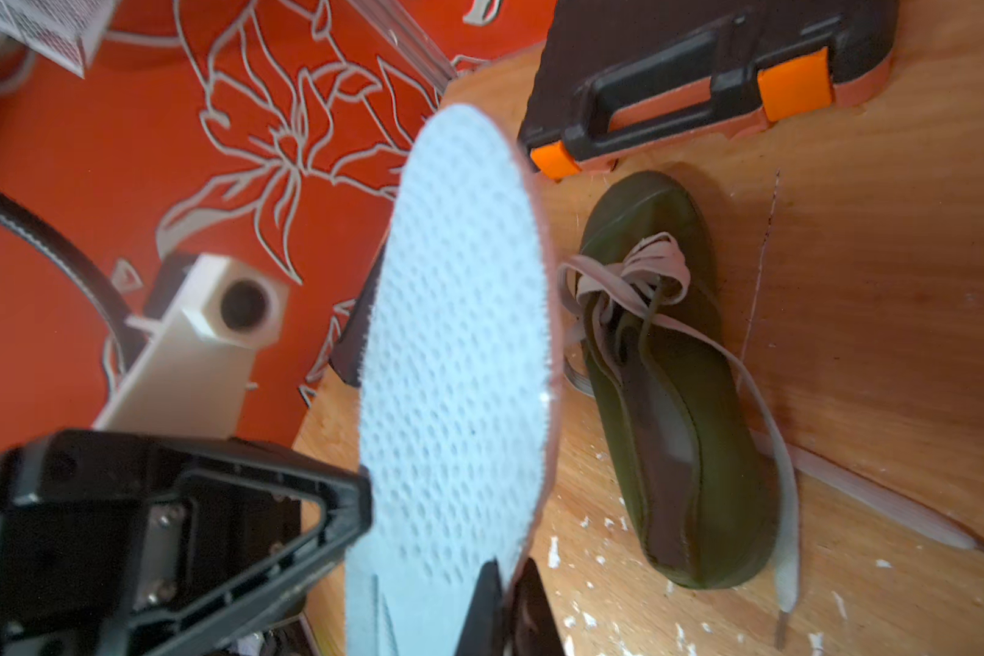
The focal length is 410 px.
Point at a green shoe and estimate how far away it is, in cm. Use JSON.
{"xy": [699, 493], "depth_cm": 19.7}
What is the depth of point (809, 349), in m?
0.238
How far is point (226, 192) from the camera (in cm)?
55.4
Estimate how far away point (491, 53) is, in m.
0.633
